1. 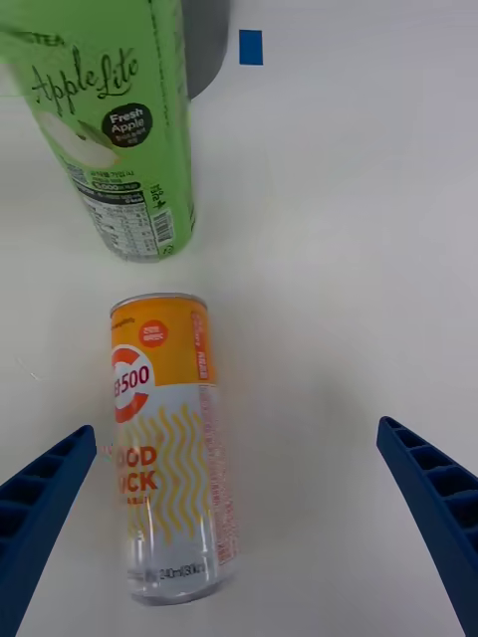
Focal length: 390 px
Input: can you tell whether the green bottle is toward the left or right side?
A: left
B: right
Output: A
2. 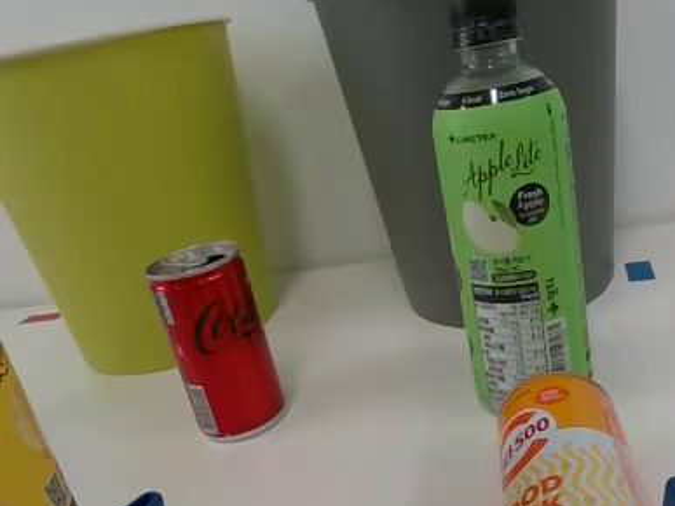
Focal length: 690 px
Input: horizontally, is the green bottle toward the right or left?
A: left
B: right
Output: B
